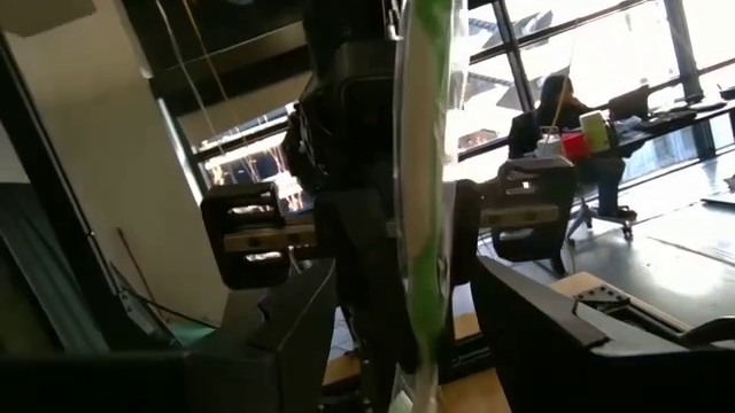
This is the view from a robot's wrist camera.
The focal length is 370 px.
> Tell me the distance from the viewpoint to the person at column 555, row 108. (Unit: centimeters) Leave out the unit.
238.2
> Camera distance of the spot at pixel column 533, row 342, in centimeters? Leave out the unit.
7.3
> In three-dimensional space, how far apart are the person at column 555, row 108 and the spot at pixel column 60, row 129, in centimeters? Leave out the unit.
392.5
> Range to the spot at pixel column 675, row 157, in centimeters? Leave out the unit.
335.5
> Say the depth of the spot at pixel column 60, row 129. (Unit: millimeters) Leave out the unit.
3133
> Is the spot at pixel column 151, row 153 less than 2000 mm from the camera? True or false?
False.
